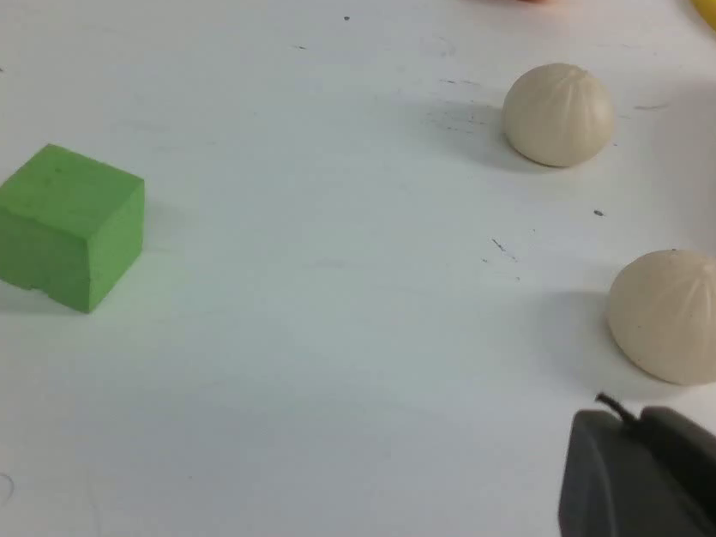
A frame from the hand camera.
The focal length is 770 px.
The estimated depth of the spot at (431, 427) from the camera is 24.8 cm.
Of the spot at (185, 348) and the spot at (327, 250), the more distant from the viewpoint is the spot at (327, 250).
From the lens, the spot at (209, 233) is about 28.7 cm away.
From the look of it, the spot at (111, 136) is 31.4 cm from the camera.
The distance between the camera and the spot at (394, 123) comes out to 36.9 cm.
